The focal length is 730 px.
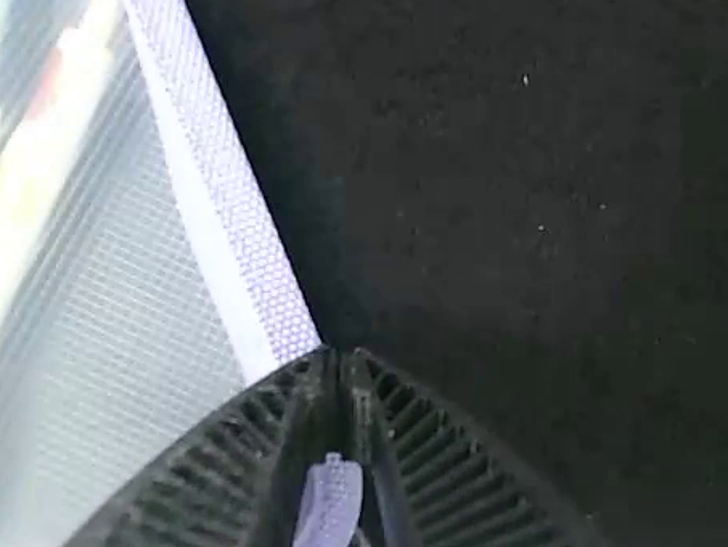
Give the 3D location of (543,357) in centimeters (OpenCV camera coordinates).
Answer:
(3.7, 1.7, 14.8)

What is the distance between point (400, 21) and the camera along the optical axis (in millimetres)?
155

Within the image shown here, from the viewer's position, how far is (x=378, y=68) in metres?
0.154

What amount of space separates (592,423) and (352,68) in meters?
0.089

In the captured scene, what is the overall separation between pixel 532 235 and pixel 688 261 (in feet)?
0.111

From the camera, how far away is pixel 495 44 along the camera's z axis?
15.6cm

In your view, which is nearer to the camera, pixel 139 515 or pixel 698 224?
pixel 139 515

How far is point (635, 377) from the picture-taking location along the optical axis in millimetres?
149

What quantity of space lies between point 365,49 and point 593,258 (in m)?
0.065

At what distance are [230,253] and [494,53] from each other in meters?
0.071

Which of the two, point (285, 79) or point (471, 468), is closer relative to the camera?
point (471, 468)

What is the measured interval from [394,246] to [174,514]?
0.073 meters

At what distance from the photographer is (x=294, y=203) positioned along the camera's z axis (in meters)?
0.150

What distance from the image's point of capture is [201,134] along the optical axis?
140 mm

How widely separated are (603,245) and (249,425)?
8.4cm

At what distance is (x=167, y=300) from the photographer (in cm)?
14.1

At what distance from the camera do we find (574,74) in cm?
15.6

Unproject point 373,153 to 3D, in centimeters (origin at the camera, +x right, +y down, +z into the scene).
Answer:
(0.2, -2.5, 15.1)

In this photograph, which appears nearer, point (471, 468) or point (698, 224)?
point (471, 468)

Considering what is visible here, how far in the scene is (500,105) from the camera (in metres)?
0.154

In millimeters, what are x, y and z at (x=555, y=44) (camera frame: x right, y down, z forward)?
(41, -50, 157)
